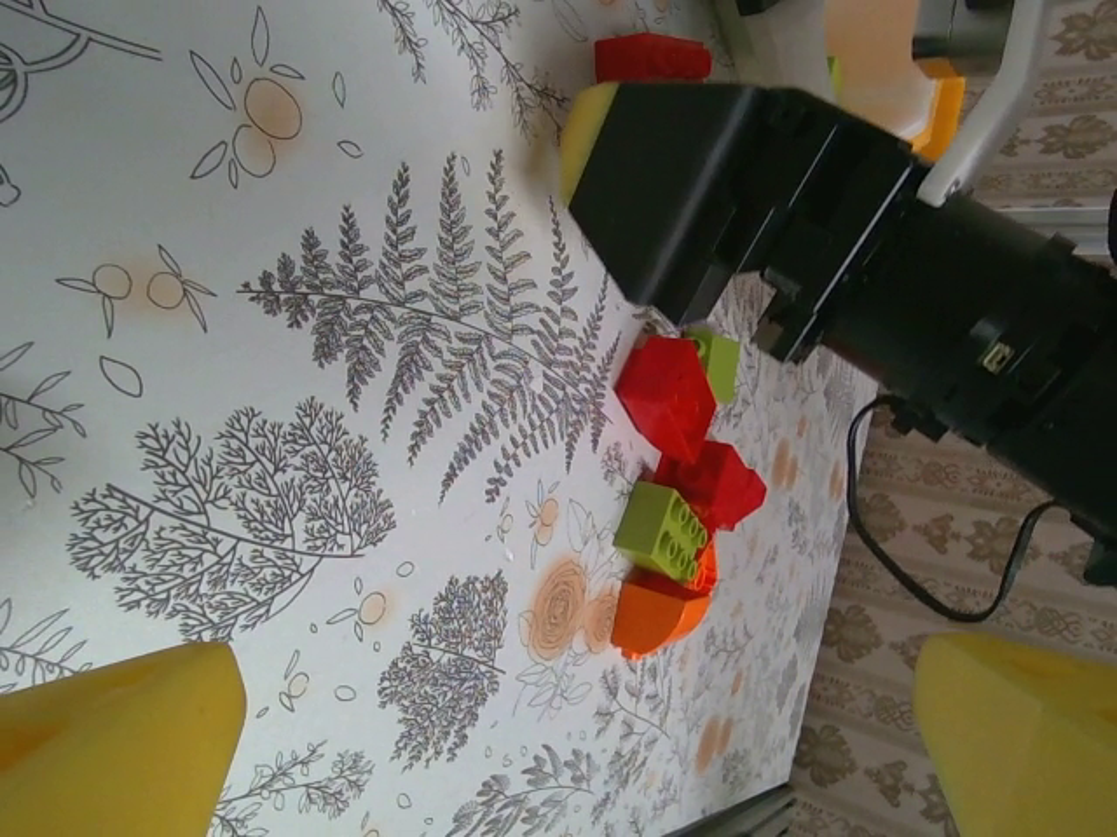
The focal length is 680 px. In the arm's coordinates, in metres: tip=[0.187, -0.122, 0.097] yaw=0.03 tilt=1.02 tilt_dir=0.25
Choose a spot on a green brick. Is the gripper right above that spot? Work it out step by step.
Green brick: pixel (660, 532)
Where the gripper would land: (216, 532)
Gap right in the image ~ 0.174 m
Gap up in the image ~ -0.063 m
Image right, in the arm's axes = (cos(yaw), sin(yaw)) = (cos(0.03), sin(0.03)) = (1.000, 0.030)
Image up, in the arm's axes = (-sin(yaw), cos(yaw)) = (-0.030, 1.000)
Move = gap right * image right + gap up * image up = 0.174 * (1.000, 0.030) + (-0.063) * (-0.030, 1.000) = (0.176, -0.058) m
Goal = tip + move = (0.187, -0.122) + (0.176, -0.058) = (0.363, -0.180) m
Distance to move = sqrt(0.176**2 + (-0.058)**2) = 0.185 m
Lined up (within 0.02 m)? 0.185 >= 0.02, so no
